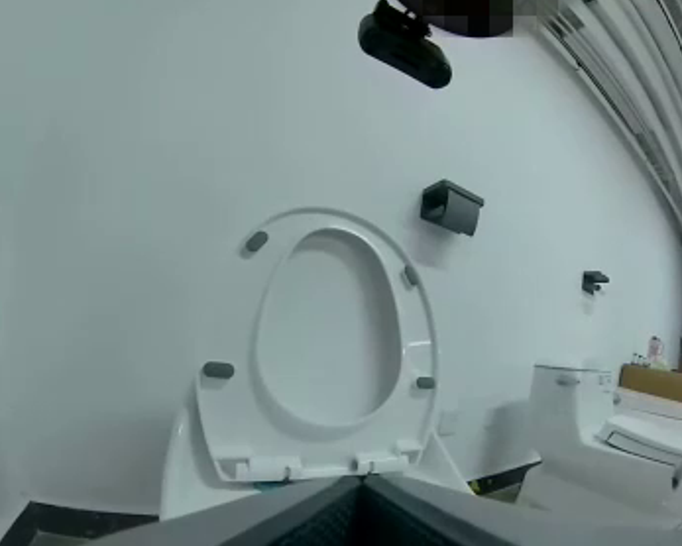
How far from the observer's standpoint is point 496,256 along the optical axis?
1.018 m

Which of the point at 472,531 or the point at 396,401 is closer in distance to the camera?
the point at 472,531

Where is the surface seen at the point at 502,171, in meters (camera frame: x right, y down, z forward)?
(0.621, -0.420, 1.075)

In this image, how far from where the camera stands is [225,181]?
70.4cm

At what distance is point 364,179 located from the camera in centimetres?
84.1

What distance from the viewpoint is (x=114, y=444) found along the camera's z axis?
0.538 m

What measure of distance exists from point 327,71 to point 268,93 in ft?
0.664

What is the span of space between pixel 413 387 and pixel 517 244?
3.007 ft

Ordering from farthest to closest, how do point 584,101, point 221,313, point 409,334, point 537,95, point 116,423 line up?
1. point 584,101
2. point 537,95
3. point 116,423
4. point 409,334
5. point 221,313

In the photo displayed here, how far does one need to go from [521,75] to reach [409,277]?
57.68 inches

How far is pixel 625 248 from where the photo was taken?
1.578 metres

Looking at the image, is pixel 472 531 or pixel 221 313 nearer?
pixel 472 531

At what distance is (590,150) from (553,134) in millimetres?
488

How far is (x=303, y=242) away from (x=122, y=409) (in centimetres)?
57.4

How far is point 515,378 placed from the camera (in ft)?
3.335

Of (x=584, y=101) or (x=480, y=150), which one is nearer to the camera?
(x=480, y=150)

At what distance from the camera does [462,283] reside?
3.093ft

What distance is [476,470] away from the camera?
90.8 cm

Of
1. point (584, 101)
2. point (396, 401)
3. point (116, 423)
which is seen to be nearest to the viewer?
point (396, 401)

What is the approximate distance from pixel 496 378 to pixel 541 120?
1268 millimetres

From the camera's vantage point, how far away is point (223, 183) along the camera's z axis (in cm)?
70.1

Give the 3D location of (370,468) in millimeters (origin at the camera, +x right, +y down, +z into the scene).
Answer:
(39, 280, 367)

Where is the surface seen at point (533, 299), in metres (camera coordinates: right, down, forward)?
(0.800, 0.087, 1.091)
